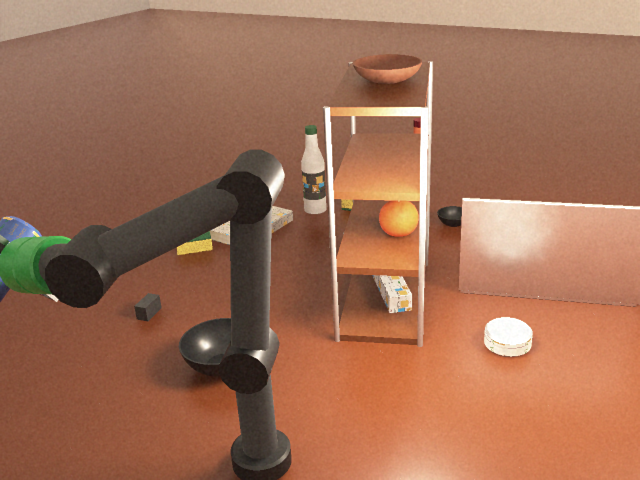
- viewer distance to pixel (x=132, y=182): 7.0 ft
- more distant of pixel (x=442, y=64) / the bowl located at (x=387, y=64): pixel (x=442, y=64)
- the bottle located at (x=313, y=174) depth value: 5.9 ft
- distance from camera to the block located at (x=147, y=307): 4.7 ft
